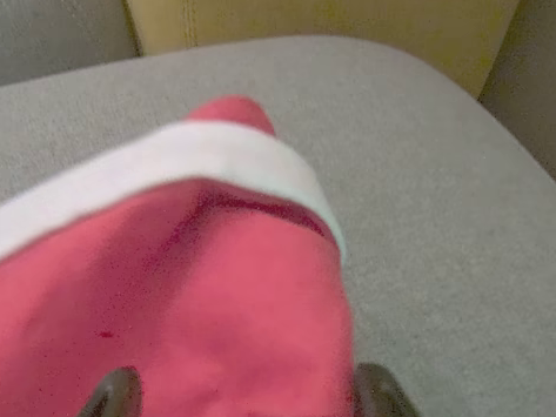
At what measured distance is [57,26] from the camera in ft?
1.528

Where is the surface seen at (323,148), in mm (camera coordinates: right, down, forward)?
(20, -26, 277)

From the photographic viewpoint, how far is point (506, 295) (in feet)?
0.743

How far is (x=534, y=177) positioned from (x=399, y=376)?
0.137 metres

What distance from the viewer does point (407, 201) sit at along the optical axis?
25.7 cm

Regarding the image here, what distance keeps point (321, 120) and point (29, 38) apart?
0.276m

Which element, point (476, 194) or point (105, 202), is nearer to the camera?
point (105, 202)

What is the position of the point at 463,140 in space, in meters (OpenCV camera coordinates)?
(0.089, -0.031, 0.298)

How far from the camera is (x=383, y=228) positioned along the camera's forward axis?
24.4cm

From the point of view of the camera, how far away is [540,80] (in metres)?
0.543

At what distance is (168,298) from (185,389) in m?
0.020

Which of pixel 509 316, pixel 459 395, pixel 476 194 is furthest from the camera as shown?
pixel 476 194

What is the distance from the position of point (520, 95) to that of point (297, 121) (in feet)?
1.184

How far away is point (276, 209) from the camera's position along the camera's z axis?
12.9cm

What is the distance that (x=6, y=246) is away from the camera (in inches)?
5.05

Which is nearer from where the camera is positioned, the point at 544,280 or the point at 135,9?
the point at 544,280

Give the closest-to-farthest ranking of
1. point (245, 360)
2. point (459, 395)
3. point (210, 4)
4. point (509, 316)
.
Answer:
point (245, 360) → point (459, 395) → point (509, 316) → point (210, 4)

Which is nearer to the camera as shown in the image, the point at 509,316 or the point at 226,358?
the point at 226,358

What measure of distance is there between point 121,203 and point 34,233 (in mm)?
23

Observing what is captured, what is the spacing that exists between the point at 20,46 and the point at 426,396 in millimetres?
401

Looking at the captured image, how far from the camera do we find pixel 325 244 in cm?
12.5

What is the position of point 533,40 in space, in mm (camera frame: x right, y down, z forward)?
(214, -137, 542)

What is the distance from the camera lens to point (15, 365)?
11.2cm
